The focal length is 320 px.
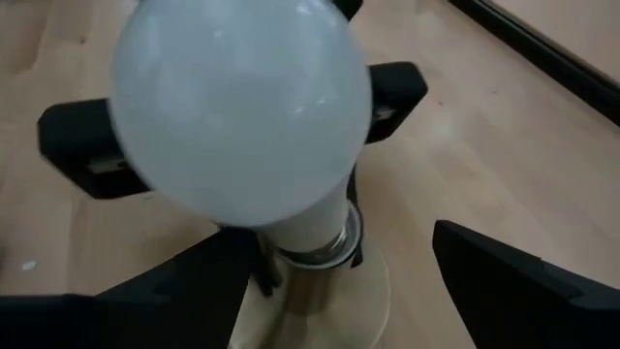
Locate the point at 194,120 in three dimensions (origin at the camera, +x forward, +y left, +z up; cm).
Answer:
(6.6, 2.5, 1.2)

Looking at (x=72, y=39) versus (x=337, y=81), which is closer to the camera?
(x=337, y=81)

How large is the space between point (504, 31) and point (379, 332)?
40.5cm

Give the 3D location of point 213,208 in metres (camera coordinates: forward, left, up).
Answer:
(0.075, 0.023, -0.008)

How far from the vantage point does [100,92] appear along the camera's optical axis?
277 mm

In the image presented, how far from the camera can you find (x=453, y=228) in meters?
0.10

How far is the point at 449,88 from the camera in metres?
0.32

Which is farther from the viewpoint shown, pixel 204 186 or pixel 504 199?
pixel 504 199

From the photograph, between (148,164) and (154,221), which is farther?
(154,221)

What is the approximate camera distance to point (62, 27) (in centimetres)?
33.7

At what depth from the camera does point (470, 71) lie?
348 millimetres

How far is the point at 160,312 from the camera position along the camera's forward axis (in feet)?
0.17

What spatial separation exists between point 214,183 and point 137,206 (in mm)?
170

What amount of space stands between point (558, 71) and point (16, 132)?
1.704 ft

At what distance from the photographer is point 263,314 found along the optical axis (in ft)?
0.56

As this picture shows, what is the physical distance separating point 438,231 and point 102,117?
13.7cm

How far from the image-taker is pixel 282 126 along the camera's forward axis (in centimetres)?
6.7
